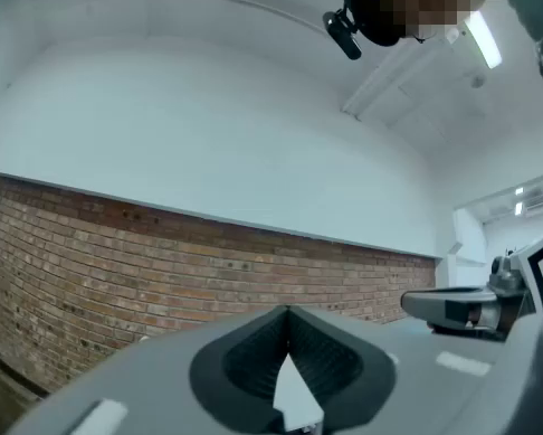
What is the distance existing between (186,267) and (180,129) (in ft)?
2.559

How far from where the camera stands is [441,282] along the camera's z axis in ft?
5.125

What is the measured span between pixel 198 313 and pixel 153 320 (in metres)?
0.242

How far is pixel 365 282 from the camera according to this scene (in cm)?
118.0

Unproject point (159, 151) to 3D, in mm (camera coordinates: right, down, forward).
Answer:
(-607, -356, 803)

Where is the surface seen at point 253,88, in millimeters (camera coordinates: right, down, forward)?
(-162, -1005, 1149)

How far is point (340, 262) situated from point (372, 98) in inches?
63.82

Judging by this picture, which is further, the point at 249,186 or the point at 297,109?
the point at 297,109

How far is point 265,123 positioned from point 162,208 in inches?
32.91

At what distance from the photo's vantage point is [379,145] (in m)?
1.564

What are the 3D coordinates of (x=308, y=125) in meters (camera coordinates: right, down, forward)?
(0.285, -0.736, 1.231)

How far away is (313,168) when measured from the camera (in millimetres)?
1118

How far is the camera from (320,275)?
1.066m

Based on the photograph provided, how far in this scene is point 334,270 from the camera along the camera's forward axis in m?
1.114

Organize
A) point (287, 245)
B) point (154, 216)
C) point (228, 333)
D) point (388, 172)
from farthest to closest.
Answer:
point (388, 172), point (287, 245), point (154, 216), point (228, 333)

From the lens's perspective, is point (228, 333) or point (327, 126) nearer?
point (228, 333)

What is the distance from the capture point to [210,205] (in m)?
0.826

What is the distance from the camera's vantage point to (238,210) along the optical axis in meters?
0.866

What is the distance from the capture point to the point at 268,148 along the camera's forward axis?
40.76 inches

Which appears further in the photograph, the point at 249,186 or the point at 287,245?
the point at 287,245

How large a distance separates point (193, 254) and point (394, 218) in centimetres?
163.5

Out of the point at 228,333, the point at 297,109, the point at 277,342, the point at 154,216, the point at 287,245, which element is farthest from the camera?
the point at 297,109

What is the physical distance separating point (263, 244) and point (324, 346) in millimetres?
948
